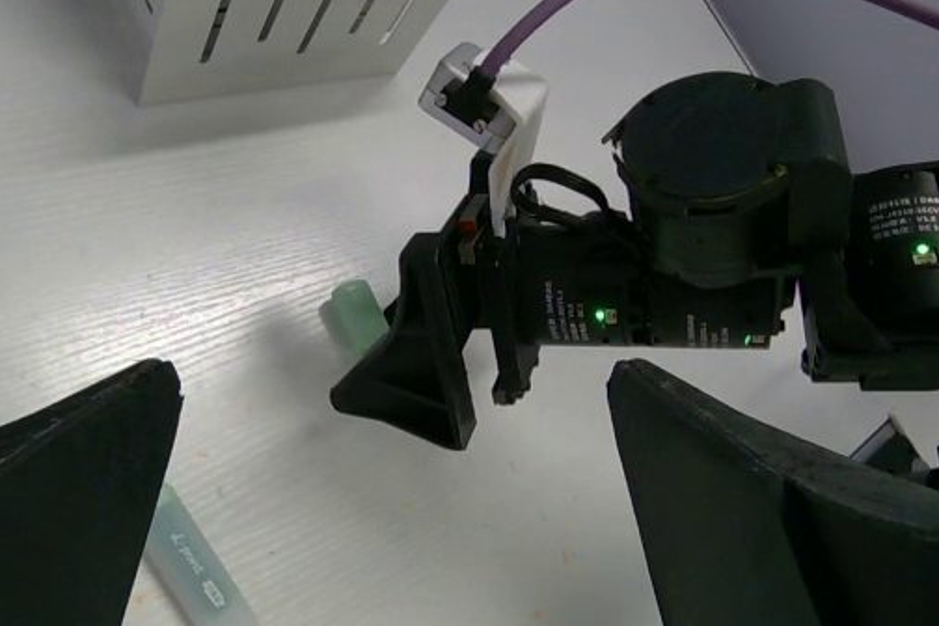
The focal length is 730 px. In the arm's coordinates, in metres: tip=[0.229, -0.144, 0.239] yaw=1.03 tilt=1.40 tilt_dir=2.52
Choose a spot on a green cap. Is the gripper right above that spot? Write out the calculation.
Green cap: at (354, 317)
Spot straight below the gripper: (192, 539)
Gap right in the picture ≈ 0.072 m
Gap up in the picture ≈ 0.125 m
Picture right, in the arm's axes = (cos(yaw), sin(yaw)) = (cos(1.03), sin(1.03)) = (0.515, 0.857)
Picture up, in the arm's axes = (-sin(yaw), cos(yaw)) = (-0.857, 0.515)
Move = gap right × picture right + gap up × picture up = 0.072 × (0.515, 0.857) + 0.125 × (-0.857, 0.515) = (-0.070, 0.126) m
Goal = tip + move = (0.229, -0.144) + (-0.070, 0.126) = (0.159, -0.018) m
Distance to move = √((-0.070)² + 0.126²) = 0.144 m
Lined up (within 0.02 m)? 0.144 ≥ 0.02, so no
